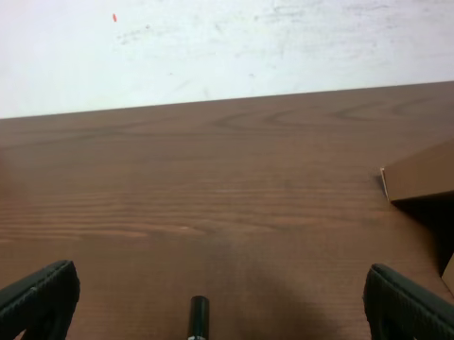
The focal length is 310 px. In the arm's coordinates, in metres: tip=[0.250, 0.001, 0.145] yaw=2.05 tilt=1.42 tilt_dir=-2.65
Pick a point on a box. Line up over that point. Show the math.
Box: at (439, 173)
Where the gripper would land: below the picture
Offset right in the picture ≈ 0.170 m
Offset up in the picture ≈ 0.138 m
Picture right, in the arm's axes = (cos(yaw), sin(yaw)) = (cos(2.05), sin(2.05)) = (-0.461, 0.887)
Picture up, in the arm's axes = (-sin(yaw), cos(yaw)) = (-0.887, -0.461)
Move = offset right * picture right + offset up * picture up = 0.170 * (-0.461, 0.887) + 0.138 * (-0.887, -0.461) = (-0.201, 0.087) m
Target = tip + move = (0.250, 0.001) + (-0.201, 0.087) = (0.049, 0.088) m
Length of the move = sqrt((-0.201)^2 + 0.087^2) = 0.219 m
Lined up to begin with (within 0.02 m)? 0.219 >= 0.02, so no
